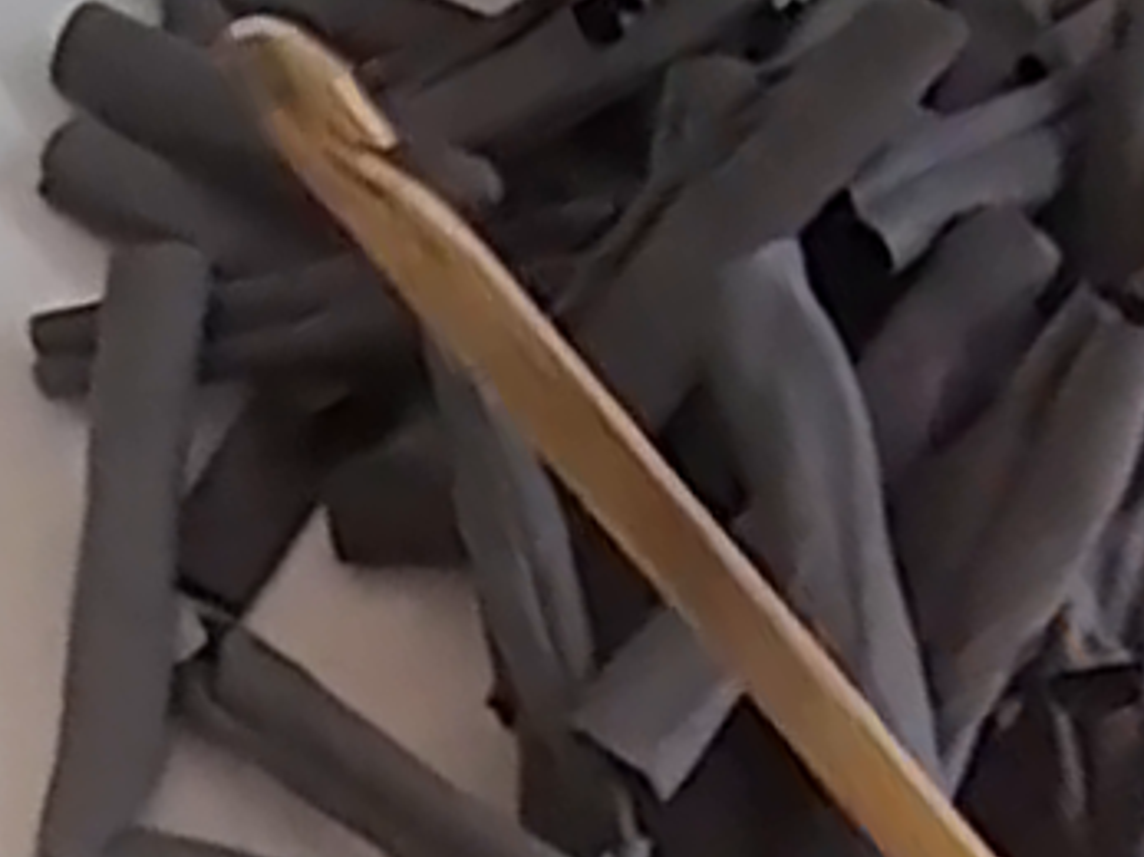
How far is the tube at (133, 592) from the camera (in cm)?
71.6
